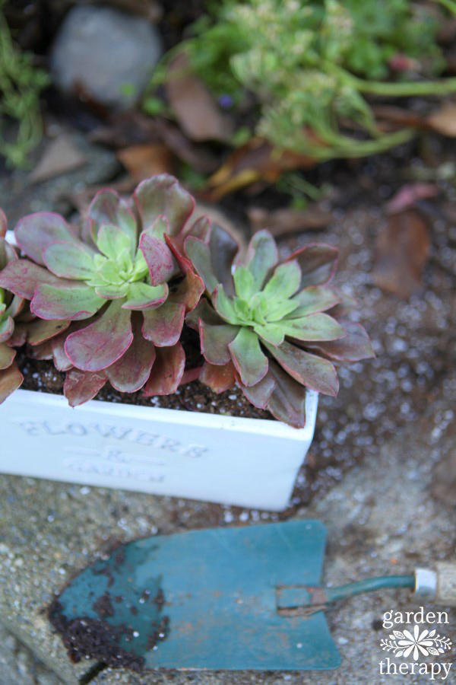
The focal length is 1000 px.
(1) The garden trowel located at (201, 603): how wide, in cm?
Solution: 8.3 centimetres
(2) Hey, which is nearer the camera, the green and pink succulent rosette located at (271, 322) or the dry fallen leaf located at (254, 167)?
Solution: The green and pink succulent rosette
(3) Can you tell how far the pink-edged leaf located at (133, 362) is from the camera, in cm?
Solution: 53.8 centimetres
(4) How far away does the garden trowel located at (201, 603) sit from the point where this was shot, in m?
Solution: 0.616 metres
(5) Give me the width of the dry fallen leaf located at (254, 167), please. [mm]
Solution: 31 millimetres
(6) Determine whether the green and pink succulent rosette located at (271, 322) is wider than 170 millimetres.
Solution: No
